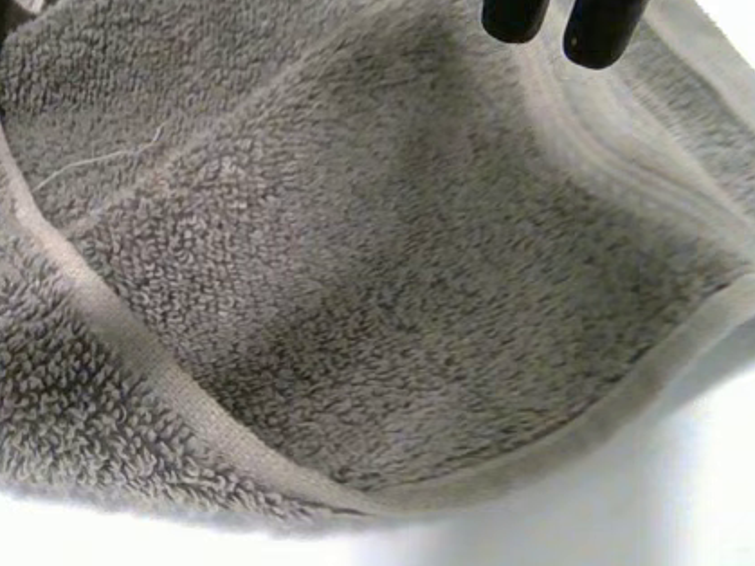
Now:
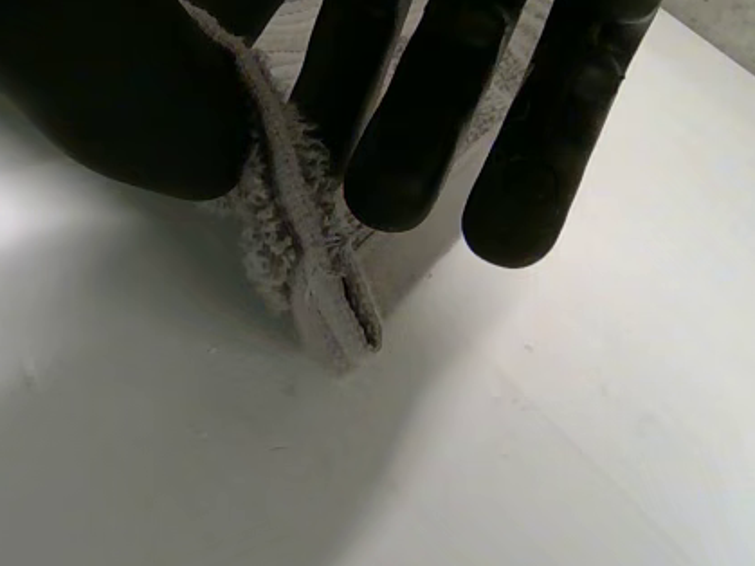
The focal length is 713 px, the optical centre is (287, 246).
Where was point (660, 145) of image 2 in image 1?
out of view
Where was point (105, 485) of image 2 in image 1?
out of view
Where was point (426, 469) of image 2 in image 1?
out of view
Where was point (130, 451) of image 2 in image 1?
out of view
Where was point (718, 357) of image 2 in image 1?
out of view
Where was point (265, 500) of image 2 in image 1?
out of view
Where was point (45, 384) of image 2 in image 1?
out of view
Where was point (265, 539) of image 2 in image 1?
out of view
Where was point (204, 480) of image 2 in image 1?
out of view
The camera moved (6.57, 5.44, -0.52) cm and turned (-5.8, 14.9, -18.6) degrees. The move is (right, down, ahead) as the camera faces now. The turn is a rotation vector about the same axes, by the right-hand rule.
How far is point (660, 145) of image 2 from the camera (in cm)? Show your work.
Same point in image 1: out of view, so can't triangulate
Depth by eye ≈ 34.4 cm
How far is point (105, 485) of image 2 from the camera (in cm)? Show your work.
Same point in image 1: out of view, so can't triangulate
Depth by eye ≈ 11.7 cm
